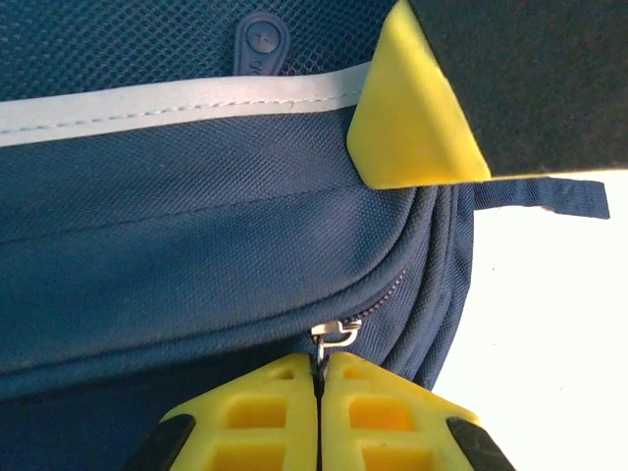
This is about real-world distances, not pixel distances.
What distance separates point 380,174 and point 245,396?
0.179 feet

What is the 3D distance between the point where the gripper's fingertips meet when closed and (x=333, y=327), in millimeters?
12

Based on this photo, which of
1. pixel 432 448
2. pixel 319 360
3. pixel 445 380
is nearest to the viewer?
pixel 432 448

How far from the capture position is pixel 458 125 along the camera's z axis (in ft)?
0.198

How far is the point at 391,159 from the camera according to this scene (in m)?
0.081

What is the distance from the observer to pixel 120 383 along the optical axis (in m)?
0.088

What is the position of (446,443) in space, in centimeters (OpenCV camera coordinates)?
(2.0, 3.1, 5.6)

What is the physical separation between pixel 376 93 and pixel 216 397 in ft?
0.210

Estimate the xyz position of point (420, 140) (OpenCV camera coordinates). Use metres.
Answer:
(0.019, -0.017, 0.069)

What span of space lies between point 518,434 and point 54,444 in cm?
20.0

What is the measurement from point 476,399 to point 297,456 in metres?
0.169

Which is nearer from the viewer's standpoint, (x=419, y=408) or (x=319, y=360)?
(x=419, y=408)

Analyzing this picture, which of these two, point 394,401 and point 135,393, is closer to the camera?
point 394,401

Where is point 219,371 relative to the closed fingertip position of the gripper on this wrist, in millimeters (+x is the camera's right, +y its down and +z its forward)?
(-25, -1, 0)

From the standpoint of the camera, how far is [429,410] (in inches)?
2.53

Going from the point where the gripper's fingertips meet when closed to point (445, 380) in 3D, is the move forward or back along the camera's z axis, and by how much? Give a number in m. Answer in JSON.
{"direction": "forward", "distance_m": 0.095}

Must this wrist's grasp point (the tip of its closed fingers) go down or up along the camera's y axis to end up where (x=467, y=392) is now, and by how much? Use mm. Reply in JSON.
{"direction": "down", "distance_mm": 44}

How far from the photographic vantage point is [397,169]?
0.263 feet

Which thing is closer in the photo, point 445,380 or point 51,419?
point 51,419

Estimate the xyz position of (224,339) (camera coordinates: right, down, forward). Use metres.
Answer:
(-0.020, 0.023, 0.084)

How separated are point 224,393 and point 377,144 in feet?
0.193

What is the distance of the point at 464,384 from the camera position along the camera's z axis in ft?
0.625

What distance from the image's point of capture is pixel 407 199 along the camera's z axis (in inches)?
3.86

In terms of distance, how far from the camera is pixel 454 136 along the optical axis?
6.2 centimetres

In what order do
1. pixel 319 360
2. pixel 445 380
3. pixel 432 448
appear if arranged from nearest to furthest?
pixel 432 448 < pixel 319 360 < pixel 445 380

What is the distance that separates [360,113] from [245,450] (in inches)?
2.64

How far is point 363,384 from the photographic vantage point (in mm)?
74
